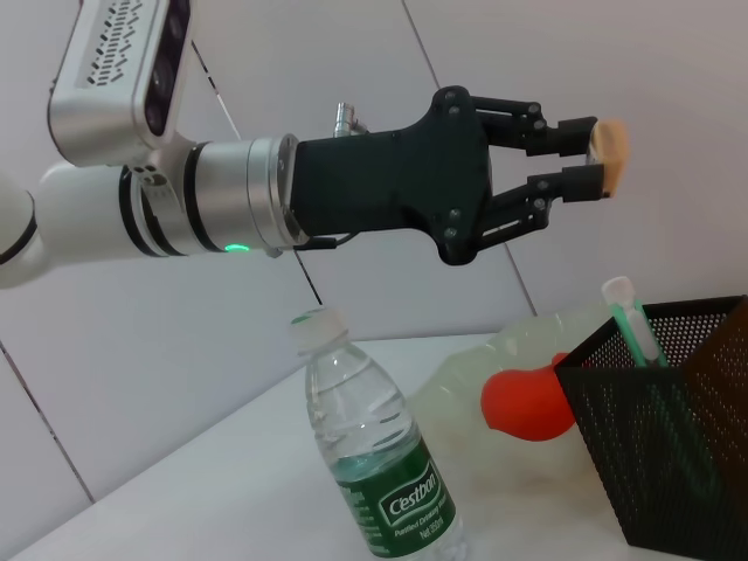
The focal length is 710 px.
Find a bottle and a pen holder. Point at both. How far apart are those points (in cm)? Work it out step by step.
Bottle: at (369, 441), depth ≈ 40.9 cm
Pen holder: at (663, 431), depth ≈ 33.4 cm
Offset in the image plane ≈ 14.0 cm
Depth offset = 40.9 − 33.4 = 7.5 cm
Distance = √(offset in the image plane² + depth offset²) = √(14.0² + 7.5²) = 15.9 cm
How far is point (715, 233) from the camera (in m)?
0.585
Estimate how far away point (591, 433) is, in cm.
36.8
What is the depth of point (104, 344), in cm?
90.9
